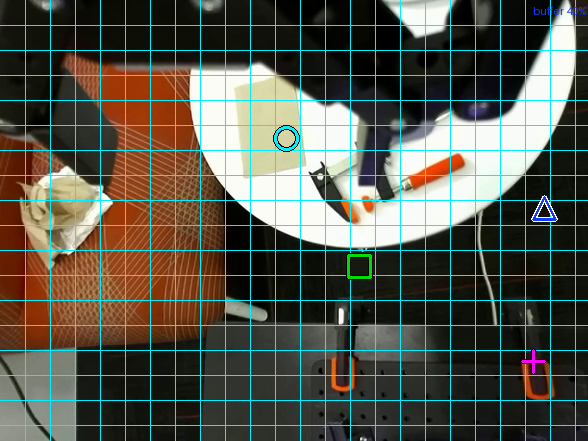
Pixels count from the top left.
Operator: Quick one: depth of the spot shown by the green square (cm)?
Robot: 138.9 centimeters
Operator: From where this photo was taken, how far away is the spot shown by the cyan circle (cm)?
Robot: 73.1 centimeters
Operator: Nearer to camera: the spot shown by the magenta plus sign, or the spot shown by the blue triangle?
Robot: the spot shown by the magenta plus sign
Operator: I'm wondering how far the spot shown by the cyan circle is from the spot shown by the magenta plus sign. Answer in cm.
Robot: 47.2 centimeters
